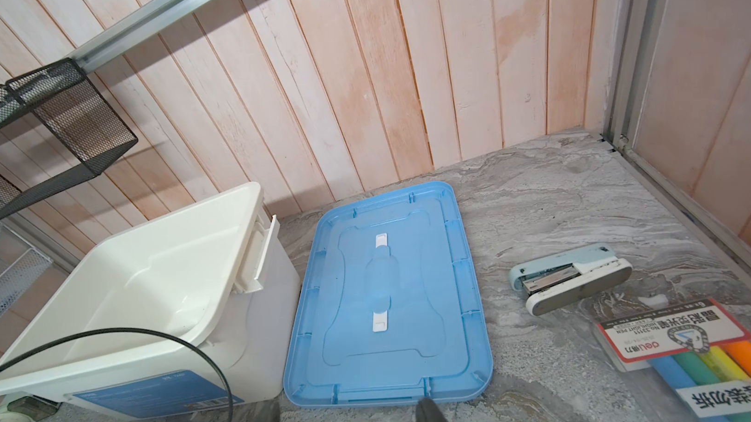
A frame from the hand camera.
Input: Which direction, right or left, would the stapler at [573, 275] travel in this view if relocated to the gripper's other side?
(a) right
(b) left
Output: b
Input: To grab the stapler at [573, 275], should the gripper head right or left in the camera's view?
(a) left
(b) right
Output: b
